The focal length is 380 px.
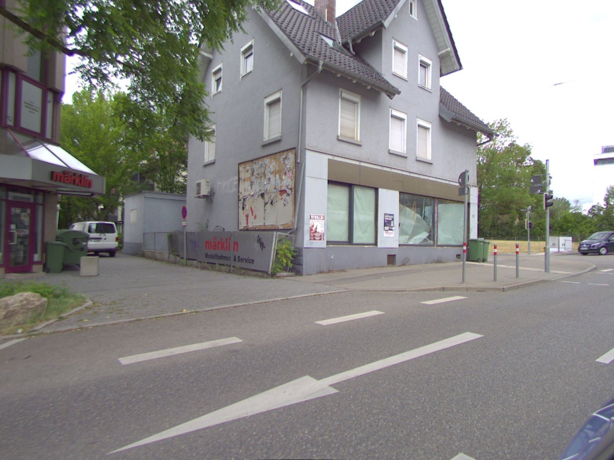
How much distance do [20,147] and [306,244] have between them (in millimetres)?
8999

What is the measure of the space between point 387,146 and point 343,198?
296cm

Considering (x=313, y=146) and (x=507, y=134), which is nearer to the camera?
(x=313, y=146)

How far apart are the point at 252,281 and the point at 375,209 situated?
6.09 metres

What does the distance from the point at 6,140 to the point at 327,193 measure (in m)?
9.54

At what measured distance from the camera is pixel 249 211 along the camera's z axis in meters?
14.4

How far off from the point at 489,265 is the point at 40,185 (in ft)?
54.1

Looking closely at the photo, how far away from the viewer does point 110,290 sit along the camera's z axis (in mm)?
9334

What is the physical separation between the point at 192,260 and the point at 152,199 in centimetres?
801

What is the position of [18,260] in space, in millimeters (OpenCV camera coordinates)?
(-9497, 958, 12348)

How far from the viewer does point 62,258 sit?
13.2m

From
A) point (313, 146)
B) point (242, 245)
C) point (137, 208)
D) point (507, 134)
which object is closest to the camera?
point (313, 146)

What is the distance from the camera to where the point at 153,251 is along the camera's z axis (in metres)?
20.4

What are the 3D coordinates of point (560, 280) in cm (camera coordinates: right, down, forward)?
(789, 152, 1204)

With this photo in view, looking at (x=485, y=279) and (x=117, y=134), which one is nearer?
(x=117, y=134)

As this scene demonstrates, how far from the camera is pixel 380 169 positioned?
1428cm

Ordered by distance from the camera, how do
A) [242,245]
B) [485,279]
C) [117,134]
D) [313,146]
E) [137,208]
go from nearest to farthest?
[117,134] → [485,279] → [313,146] → [242,245] → [137,208]

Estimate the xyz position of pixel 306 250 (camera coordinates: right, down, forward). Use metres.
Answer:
(-0.03, 0.60, 11.95)

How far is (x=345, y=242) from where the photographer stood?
13.3 meters

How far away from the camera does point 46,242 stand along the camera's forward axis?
41.8ft

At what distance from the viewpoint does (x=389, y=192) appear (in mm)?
14589

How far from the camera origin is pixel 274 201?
13073 mm

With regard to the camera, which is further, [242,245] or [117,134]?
[242,245]
